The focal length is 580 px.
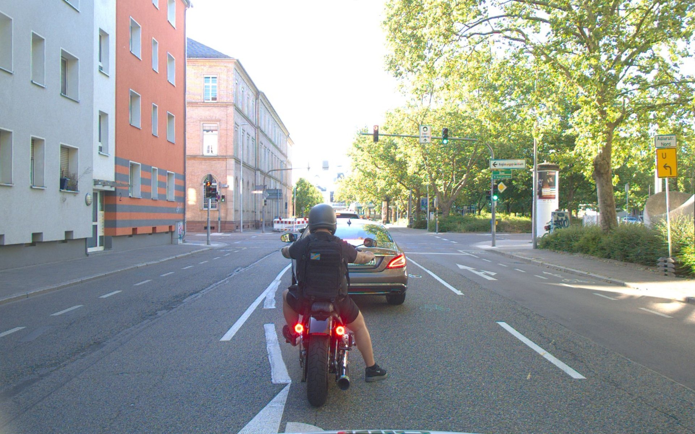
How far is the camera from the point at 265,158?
66546 millimetres

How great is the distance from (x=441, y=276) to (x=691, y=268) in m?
6.21

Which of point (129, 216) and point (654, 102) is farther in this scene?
point (129, 216)

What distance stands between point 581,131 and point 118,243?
17.5 meters

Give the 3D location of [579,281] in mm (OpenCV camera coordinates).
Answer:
(5653, 1618, 14588)

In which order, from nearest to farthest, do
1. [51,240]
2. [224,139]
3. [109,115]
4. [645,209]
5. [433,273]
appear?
[433,273]
[51,240]
[645,209]
[109,115]
[224,139]

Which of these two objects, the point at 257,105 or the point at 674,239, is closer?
the point at 674,239

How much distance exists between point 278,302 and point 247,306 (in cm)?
57

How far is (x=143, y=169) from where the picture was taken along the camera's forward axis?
2474cm

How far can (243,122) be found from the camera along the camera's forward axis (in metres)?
53.0

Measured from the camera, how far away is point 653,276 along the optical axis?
14.9 meters

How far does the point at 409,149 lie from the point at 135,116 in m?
39.1

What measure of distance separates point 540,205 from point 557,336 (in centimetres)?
2583

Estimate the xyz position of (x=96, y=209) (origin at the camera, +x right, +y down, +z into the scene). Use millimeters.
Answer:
(-9295, -134, 21196)

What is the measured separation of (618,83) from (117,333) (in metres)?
19.8

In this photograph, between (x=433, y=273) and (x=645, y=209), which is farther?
(x=645, y=209)

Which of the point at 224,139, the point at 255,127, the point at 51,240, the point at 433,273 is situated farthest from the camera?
the point at 255,127

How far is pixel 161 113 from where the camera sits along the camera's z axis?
2720 cm

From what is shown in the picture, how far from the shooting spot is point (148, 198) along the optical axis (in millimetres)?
25280

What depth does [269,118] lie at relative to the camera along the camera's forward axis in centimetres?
6914

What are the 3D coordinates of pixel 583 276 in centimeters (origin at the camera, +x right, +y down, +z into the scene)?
(642, 166, 1629)

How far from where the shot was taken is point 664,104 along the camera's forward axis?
20667mm

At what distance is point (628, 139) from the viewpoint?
2431cm
